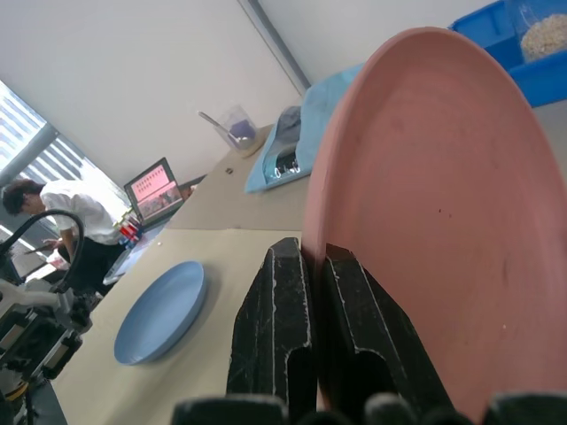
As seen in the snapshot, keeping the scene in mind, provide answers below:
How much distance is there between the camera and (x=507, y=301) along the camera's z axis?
0.161 m

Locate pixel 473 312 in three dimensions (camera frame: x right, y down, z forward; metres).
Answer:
(0.084, 0.043, 0.150)

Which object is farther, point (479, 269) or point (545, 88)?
point (545, 88)

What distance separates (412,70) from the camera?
13.5cm

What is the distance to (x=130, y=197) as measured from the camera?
1475 mm

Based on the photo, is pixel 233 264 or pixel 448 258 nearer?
pixel 448 258

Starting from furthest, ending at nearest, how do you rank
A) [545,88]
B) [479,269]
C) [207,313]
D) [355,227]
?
[207,313], [545,88], [479,269], [355,227]

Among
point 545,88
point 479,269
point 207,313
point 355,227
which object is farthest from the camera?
point 207,313

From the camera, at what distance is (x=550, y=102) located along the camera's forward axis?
0.372 metres

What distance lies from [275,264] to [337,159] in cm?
3.2

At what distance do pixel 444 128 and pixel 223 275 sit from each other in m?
0.444

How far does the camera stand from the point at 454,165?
6.27 inches

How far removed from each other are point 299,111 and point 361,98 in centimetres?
63.9

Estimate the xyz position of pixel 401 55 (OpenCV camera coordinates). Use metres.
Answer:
(0.045, -0.057, 0.125)

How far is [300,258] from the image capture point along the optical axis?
0.078 meters

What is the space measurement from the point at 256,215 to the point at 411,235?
1.670 feet

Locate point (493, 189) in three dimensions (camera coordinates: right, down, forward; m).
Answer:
(0.107, -0.012, 0.172)

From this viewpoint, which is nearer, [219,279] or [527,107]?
[527,107]

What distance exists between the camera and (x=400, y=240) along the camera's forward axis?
0.430ft

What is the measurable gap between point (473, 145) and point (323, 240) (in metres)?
0.124

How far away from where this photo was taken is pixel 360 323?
0.207 ft

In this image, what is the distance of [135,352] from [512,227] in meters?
0.529

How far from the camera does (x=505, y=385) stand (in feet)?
0.466
